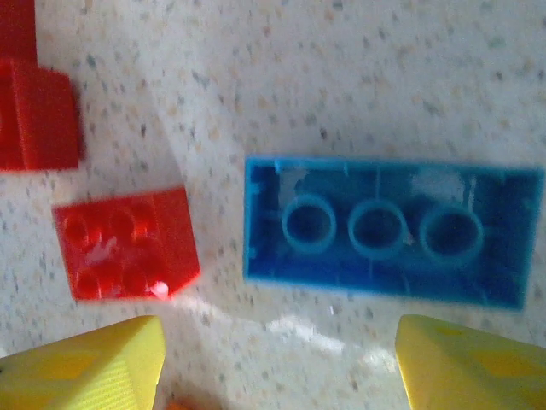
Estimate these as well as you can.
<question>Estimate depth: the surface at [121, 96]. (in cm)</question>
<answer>approximately 11.1 cm</answer>
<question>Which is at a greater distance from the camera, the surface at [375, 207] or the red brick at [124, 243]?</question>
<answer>the red brick at [124, 243]</answer>
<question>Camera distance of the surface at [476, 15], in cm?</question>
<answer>approximately 8.5 cm</answer>
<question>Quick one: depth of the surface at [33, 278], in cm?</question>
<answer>approximately 13.1 cm</answer>
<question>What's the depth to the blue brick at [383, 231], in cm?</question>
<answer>approximately 8.0 cm</answer>
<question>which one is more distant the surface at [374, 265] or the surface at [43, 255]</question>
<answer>the surface at [43, 255]</answer>
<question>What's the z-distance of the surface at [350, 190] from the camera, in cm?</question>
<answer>approximately 9.4 cm</answer>
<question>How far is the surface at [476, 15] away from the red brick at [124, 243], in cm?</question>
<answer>approximately 11.4 cm</answer>
